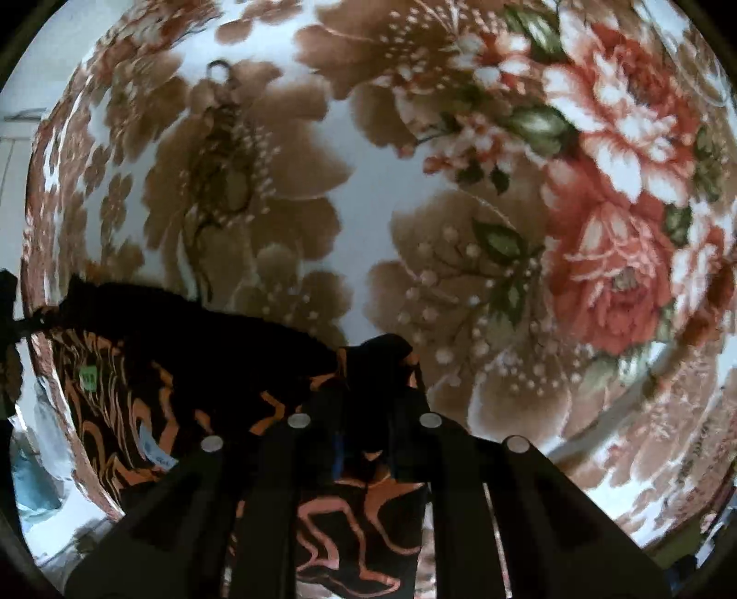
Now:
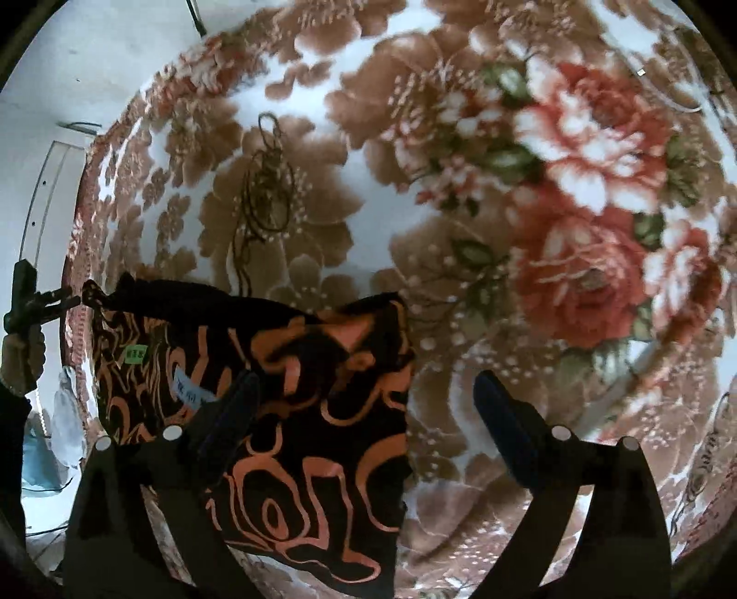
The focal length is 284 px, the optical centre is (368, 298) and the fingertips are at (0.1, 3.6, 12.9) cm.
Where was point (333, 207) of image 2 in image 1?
[310, 176]
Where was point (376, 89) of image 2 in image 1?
[365, 23]
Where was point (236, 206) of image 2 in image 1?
[184, 182]
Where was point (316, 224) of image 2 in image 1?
[288, 200]
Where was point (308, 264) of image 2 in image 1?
[281, 256]
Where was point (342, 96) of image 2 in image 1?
[319, 31]
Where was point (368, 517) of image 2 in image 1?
[384, 542]
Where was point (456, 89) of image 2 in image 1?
[471, 30]
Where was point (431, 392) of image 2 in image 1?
[446, 409]
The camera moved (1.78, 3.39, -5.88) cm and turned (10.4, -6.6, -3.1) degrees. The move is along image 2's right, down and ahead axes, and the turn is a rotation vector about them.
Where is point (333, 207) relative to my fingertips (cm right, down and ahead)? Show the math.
In image 1: (310, 176)
Lens distortion: too large to triangulate
Estimated depth ≈ 24.8 cm
Right of the camera ≈ -3.2 cm
Down from the camera ≈ -8.4 cm
From the fingertips = (right, down, depth) - fingertips = (-3.2, -8.4, 24.8) - (0.1, 3.6, 12.9) = (-3.3, -12.0, 11.9) cm
If I closed now, would that point be between the fingertips? no
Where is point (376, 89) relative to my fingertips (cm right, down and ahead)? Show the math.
In image 1: (365, 23)
Lens distortion: significant, but it mostly cancels in the depth
Corrected for the turn = (365, 23) rotated by (-10.4, 6.6, 3.1) degrees = (408, 108)
Disparity in x = 408 - 376 = 32 px
Pixels from centre = 408 - 368 = 40 px
Depth = (focal length × move right - pixels from centre × move ahead) / disparity = (284 × 1.78 - 40 × (-5.88)) / 32 = (505.52 - (-235.2)) / 32 = 740.72 / 32 = 23.1 cm
Right of the camera ≈ 0.8 cm
Down from the camera ≈ -21.3 cm
From the fingertips = (right, down, depth) - fingertips = (0.8, -21.3, 23.1) - (0.1, 3.6, 12.9) = (0.7, -24.9, 10.2) cm
If I closed now, would that point be between the fingertips? no
